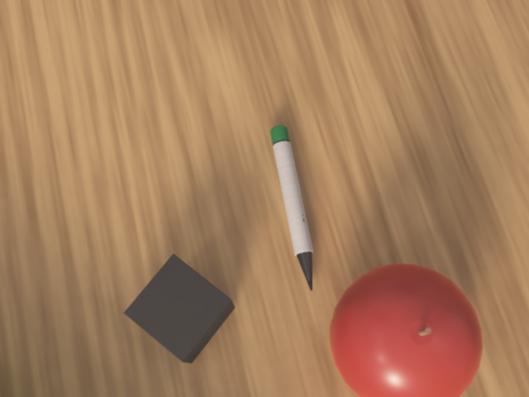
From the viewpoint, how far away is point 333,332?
10.35 inches

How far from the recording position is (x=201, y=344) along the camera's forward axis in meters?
0.28

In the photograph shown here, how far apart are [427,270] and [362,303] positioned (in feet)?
0.12

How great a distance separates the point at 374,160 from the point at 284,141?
5.3 cm

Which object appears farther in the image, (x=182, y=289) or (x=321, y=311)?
(x=321, y=311)

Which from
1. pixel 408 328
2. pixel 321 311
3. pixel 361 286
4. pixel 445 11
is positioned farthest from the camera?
pixel 445 11

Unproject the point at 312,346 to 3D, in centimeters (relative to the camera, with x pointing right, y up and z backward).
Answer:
(2.5, -7.7, -29.8)

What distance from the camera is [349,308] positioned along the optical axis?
255mm

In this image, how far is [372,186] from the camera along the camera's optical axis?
1.063ft

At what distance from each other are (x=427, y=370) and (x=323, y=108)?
0.17 meters

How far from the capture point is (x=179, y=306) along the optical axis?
0.882ft

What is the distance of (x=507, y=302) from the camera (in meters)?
0.30

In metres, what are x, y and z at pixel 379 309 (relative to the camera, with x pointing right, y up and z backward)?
(0.050, -0.048, -0.245)

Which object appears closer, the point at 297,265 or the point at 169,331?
the point at 169,331

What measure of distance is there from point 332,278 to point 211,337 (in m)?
0.07

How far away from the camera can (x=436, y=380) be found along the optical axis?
0.24 m

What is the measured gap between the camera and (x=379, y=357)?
23.9cm
